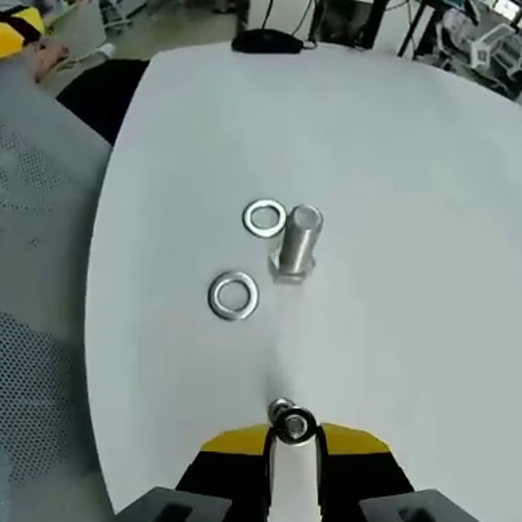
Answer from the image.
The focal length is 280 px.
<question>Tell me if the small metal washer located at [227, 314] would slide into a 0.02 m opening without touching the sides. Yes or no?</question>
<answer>No.</answer>
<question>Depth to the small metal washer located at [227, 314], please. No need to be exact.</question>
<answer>8 in.</answer>
